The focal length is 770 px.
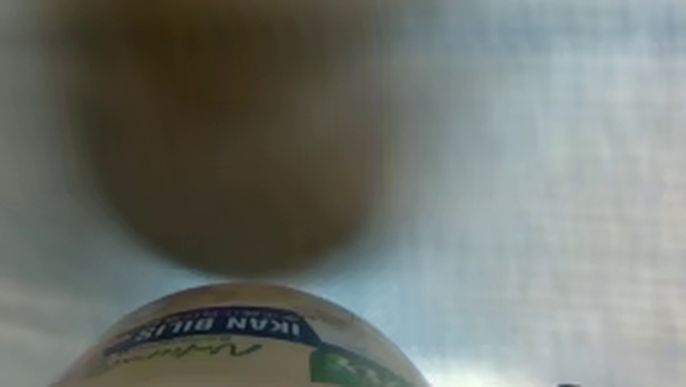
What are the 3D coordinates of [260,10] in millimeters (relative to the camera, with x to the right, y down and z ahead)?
(-15, -33, 137)

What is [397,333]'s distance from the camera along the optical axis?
0.544ft

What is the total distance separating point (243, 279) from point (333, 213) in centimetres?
2.4

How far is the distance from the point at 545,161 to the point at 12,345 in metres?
0.12

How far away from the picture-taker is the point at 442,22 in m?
0.14

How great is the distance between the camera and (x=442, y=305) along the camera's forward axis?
163 mm

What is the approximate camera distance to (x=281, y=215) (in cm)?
15.3

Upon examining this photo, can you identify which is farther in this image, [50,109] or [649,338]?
[649,338]

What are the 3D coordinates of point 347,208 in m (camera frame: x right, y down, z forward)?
(0.000, 0.003, 0.153)

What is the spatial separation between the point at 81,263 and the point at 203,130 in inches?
1.58

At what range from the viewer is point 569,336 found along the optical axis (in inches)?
6.59

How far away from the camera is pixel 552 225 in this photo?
0.515 feet

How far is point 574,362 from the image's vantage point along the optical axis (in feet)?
0.56

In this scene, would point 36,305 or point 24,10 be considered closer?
point 24,10

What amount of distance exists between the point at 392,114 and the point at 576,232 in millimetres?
43

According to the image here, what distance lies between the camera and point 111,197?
150 mm

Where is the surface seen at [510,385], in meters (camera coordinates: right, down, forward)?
(0.034, 0.041, 0.172)

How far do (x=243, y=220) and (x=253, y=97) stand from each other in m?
0.03

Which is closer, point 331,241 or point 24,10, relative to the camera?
point 24,10

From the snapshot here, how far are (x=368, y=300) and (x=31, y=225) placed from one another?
0.07 metres

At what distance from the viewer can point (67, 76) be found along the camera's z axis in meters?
0.14
